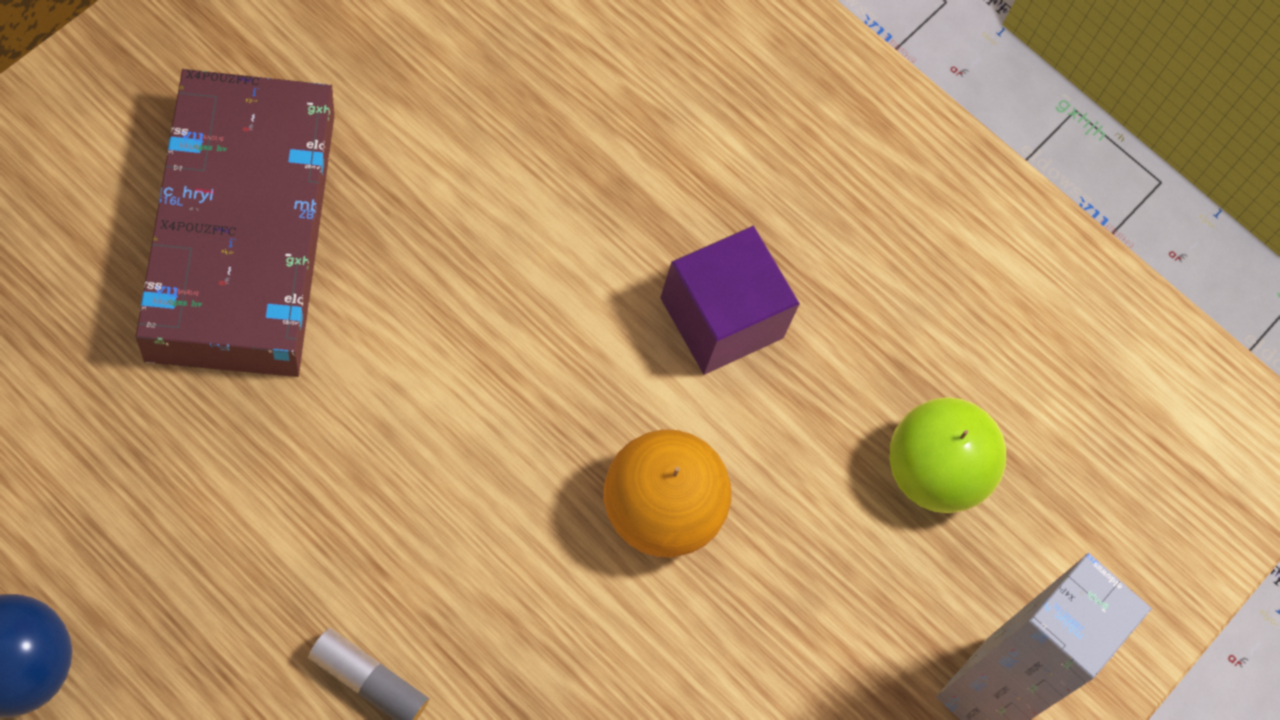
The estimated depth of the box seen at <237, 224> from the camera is 1.138 m.
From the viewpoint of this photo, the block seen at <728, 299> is 1.138 m away.
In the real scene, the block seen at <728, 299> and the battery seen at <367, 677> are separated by 0.305 m, point to point.
